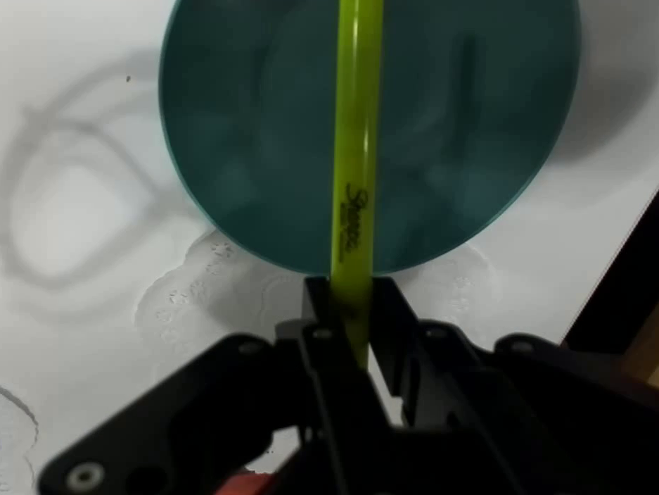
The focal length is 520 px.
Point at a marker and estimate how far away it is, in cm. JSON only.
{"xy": [357, 148], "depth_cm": 14.7}
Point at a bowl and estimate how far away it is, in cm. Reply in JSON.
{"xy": [257, 141], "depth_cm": 28.6}
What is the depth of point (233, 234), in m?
0.25
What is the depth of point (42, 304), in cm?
34.0
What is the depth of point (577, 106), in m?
0.30
